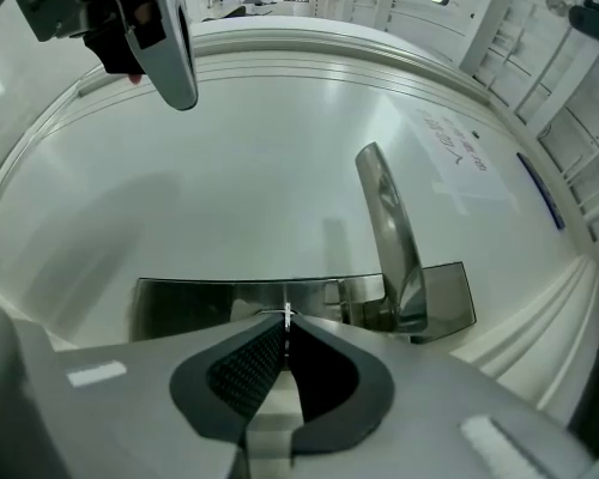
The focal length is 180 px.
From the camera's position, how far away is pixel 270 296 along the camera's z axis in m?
0.136

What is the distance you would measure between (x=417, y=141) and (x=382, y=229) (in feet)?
0.849

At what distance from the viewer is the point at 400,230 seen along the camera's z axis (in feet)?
0.330

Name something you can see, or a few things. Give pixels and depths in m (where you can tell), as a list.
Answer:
- lock plate [188, 305]: 0.126 m
- door [248, 163]: 0.195 m
- lever handle [388, 223]: 0.106 m
- small silvery key [289, 313]

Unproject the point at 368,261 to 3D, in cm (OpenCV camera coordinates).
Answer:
(6.3, 2.1, 16.1)

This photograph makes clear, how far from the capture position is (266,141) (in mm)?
213

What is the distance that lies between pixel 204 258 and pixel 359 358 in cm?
14.0

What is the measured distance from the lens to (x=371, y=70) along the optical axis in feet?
1.323

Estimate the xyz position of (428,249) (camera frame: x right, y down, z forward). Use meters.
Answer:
(0.138, 0.013, 0.172)

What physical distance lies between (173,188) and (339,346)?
0.709ft

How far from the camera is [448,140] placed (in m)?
0.271

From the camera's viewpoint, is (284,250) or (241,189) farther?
(241,189)

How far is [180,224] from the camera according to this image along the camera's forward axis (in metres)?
0.158

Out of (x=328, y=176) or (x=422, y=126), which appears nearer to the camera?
(x=328, y=176)

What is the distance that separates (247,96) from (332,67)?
300 mm

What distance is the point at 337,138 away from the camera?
22.8cm

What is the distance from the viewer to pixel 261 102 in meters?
0.256

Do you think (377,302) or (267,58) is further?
(267,58)
